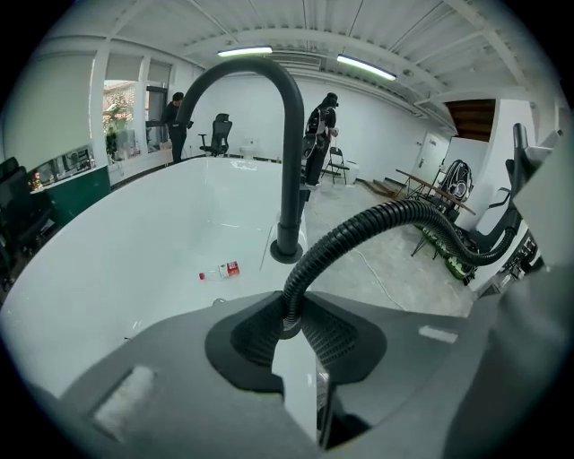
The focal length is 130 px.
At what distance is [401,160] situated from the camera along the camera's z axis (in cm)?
314.0

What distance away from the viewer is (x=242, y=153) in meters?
3.174

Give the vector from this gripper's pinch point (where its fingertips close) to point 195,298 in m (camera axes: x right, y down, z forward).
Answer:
(-0.414, 0.265, 0.367)

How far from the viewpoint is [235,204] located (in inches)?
35.12

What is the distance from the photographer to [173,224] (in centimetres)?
60.0

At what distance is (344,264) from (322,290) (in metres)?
0.324

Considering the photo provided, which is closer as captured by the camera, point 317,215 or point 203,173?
point 203,173

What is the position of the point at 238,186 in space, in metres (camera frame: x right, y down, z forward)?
(-0.340, -0.259, 0.862)

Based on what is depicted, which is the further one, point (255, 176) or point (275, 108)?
point (275, 108)

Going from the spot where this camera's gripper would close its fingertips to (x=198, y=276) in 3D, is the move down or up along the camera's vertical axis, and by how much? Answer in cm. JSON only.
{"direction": "down", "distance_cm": 19.5}

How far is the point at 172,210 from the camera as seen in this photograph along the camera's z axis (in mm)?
593

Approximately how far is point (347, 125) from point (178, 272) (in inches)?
168.88

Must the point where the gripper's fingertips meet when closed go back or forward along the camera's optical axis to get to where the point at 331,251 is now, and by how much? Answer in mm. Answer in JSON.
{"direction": "back", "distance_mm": 37}

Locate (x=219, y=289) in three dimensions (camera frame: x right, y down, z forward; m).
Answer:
(-0.312, 0.288, 0.536)

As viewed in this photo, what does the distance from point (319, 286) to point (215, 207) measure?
0.878 metres

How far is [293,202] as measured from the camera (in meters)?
0.173

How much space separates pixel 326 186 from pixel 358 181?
1872mm

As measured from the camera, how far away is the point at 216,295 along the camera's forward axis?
1.676 ft

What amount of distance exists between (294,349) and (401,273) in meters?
1.114

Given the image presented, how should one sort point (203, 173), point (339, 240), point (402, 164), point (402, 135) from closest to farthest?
point (339, 240)
point (203, 173)
point (402, 135)
point (402, 164)

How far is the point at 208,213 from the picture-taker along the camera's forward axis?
0.873 metres

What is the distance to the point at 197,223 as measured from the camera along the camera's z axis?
0.779 metres

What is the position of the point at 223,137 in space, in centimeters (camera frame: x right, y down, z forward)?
(-136.0, -184.3, 238.7)

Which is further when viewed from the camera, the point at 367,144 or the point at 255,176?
the point at 367,144

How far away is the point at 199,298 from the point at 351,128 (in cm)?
432.2

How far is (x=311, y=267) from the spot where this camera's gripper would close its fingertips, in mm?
44

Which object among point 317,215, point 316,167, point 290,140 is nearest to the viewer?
point 290,140
